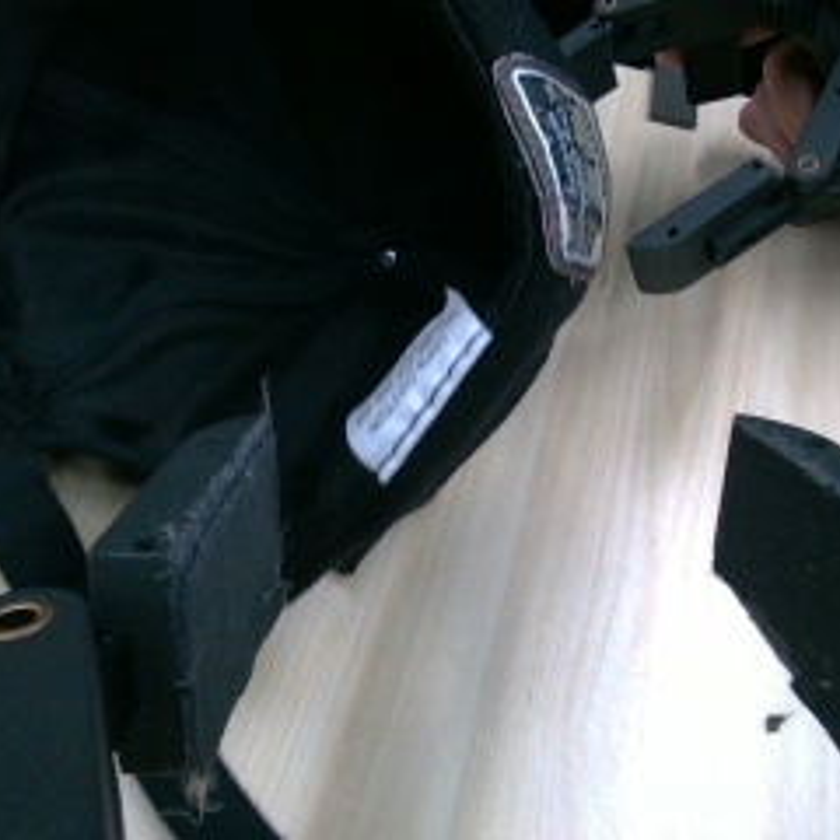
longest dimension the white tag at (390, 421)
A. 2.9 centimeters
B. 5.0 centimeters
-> A
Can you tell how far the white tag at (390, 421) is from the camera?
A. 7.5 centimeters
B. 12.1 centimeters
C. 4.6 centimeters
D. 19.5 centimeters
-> B
